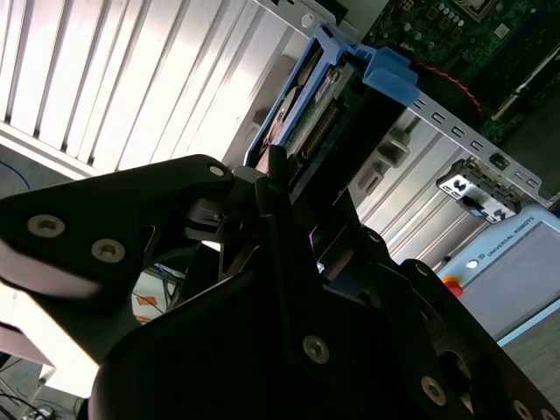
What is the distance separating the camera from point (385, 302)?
0.289ft

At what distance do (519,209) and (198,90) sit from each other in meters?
0.403

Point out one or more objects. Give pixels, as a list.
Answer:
- disk [308, 118]

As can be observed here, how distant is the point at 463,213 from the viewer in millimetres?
523

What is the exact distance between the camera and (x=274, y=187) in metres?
0.118

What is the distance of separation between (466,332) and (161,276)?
4.943 ft

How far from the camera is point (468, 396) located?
0.090 m

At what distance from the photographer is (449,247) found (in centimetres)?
55.4

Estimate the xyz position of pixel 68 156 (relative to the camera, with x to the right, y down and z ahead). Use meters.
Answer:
(-0.309, -0.076, 0.503)

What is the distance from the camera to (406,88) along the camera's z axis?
0.369 feet

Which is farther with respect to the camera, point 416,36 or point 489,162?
point 416,36

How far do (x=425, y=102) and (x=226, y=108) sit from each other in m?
0.268

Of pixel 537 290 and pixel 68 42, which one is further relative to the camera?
pixel 537 290

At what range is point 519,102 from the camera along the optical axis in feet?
1.369

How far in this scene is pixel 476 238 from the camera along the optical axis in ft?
1.638

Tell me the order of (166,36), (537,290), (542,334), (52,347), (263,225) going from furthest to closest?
(542,334) > (537,290) > (166,36) > (263,225) > (52,347)

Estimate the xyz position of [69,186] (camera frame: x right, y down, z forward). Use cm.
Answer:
(-4.9, -0.5, 8.0)

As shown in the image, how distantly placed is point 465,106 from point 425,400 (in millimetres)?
285
